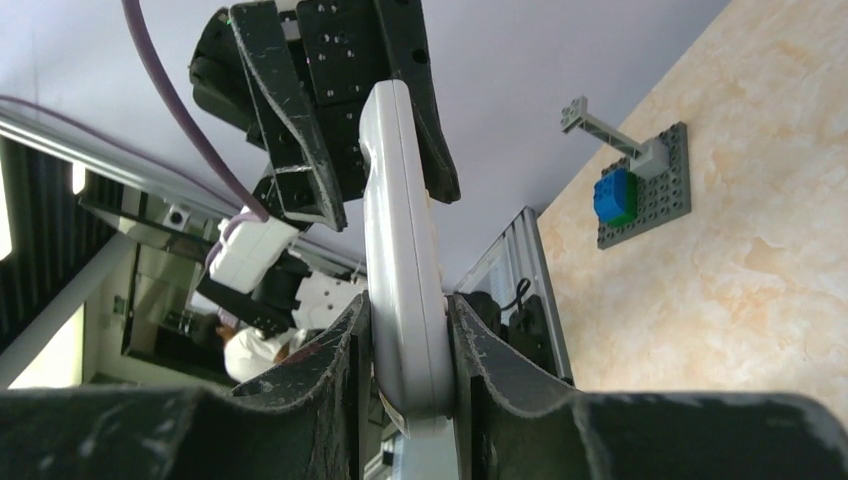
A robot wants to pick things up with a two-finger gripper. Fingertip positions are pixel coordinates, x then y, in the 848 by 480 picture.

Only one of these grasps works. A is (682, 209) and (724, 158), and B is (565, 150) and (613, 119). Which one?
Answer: B

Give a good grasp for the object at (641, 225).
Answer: [[570, 146], [601, 96]]

